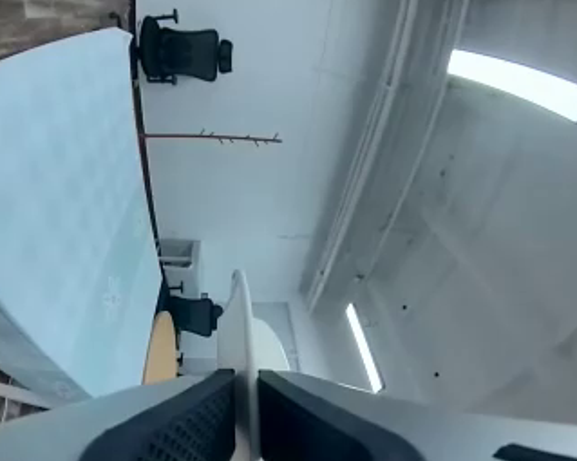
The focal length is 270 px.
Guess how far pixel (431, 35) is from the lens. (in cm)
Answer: 237.7 cm from the camera.
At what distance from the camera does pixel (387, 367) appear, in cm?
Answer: Approximately 353.2 cm.
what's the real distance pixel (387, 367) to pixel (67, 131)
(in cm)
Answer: Straight line: 418.7 cm.
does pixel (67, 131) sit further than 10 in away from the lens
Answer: Yep.
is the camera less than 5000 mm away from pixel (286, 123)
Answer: Yep.
